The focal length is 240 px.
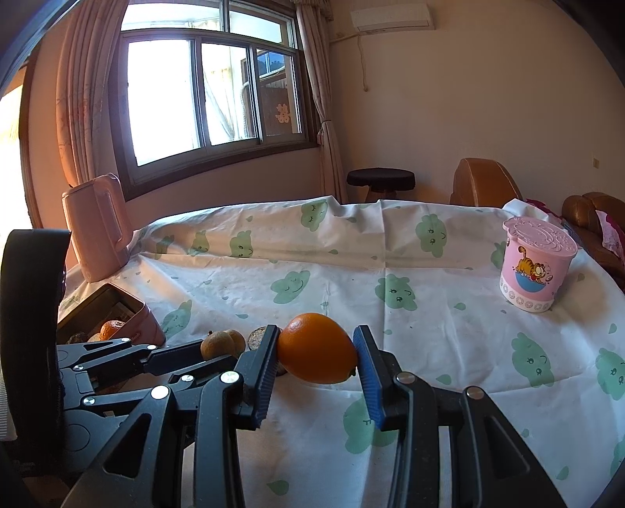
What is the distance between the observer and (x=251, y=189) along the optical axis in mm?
1606

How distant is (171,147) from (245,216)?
121.7cm

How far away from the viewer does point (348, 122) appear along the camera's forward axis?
6.999ft

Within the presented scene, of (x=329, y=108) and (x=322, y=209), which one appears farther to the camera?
(x=329, y=108)

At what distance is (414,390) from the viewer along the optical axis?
0.068m

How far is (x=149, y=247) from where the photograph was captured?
1.379ft

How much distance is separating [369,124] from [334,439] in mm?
2528

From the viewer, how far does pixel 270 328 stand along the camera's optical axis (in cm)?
11.3

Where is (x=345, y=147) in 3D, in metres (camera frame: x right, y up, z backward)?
(0.324, 1.276, -2.285)

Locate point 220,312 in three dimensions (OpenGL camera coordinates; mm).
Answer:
(-107, -49, -253)

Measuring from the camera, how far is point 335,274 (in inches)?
11.73

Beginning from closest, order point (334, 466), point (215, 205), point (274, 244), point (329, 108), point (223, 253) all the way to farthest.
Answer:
point (334, 466) → point (274, 244) → point (223, 253) → point (215, 205) → point (329, 108)

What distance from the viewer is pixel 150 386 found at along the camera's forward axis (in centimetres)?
16.4

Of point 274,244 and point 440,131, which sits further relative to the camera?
point 440,131

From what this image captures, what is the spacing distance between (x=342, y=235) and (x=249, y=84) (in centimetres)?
185.1

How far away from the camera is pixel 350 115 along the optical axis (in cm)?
208.4

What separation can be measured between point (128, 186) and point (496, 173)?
187.6 cm

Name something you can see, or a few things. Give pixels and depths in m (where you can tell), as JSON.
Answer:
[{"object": "pink kettle", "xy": [98, 227]}, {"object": "pink lidded cartoon cup", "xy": [535, 270]}, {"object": "black stool", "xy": [381, 180], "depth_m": 1.785}]
